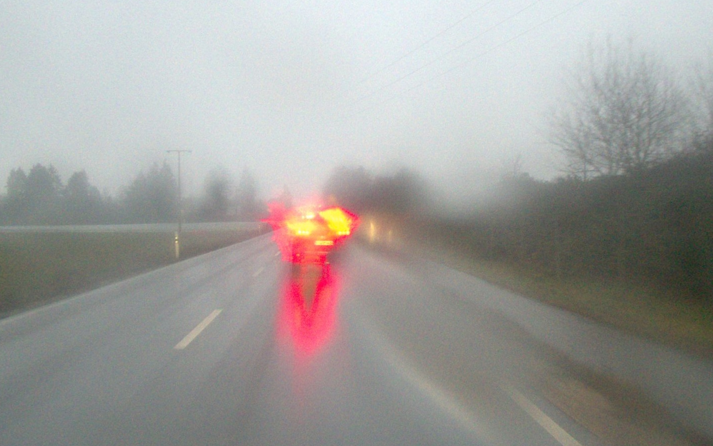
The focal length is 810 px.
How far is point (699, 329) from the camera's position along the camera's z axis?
1276cm

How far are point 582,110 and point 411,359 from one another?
20.5 meters

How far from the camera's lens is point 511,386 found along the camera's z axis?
747 centimetres

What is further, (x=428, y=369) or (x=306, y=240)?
(x=306, y=240)

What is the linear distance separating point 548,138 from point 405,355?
19761 mm

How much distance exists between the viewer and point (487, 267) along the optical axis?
28638 millimetres

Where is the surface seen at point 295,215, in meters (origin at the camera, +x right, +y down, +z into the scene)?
(-1.63, -0.20, 21.50)

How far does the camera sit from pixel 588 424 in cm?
648

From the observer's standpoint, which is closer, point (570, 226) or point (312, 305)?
point (312, 305)

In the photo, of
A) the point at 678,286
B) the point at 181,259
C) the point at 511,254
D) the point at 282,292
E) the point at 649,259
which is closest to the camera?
the point at 678,286

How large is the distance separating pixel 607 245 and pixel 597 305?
18.2 feet

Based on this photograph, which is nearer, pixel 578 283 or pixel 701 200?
pixel 701 200

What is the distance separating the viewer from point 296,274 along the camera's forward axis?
842 inches

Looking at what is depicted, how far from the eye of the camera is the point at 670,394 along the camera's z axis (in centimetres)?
831

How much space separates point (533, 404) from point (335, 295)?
14751 mm

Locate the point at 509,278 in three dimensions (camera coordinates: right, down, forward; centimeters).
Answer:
(452, 158, 2403)

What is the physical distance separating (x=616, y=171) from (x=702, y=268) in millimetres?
11551

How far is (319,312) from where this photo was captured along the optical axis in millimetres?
21375

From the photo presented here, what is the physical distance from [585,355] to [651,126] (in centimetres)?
2473

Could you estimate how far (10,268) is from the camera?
44497 mm

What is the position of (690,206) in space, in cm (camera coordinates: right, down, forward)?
(794, -37, 1937)

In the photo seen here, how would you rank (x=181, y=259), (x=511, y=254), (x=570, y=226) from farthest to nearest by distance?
(x=181, y=259) → (x=511, y=254) → (x=570, y=226)

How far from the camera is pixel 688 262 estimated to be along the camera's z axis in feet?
53.4
